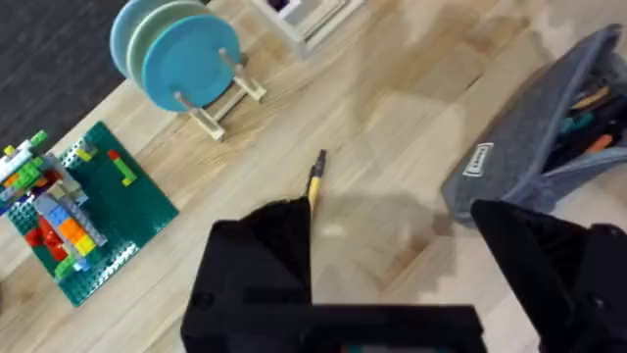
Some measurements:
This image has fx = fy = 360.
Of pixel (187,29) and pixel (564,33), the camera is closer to pixel (187,29).
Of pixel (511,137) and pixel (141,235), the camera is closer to pixel (511,137).
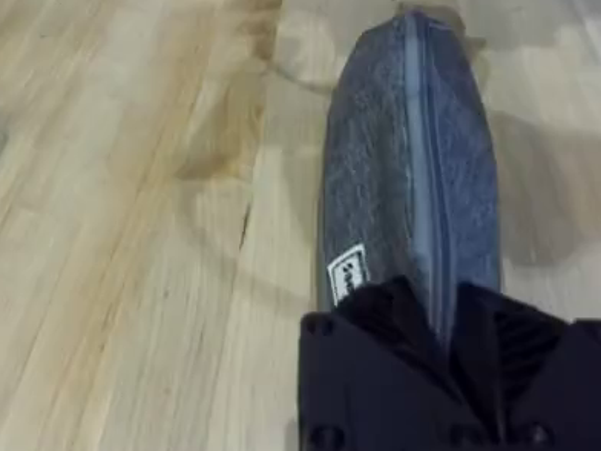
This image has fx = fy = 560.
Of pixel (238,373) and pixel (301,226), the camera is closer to pixel (238,373).
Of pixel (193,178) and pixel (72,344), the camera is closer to pixel (72,344).
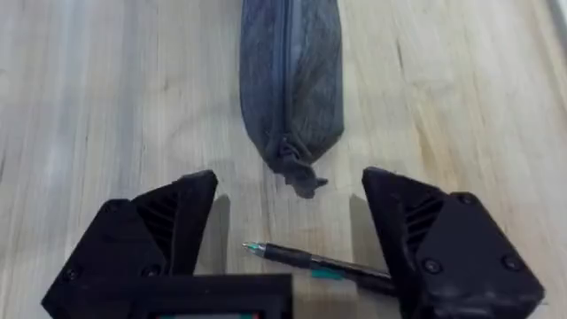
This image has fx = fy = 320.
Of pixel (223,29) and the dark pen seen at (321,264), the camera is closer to the dark pen seen at (321,264).
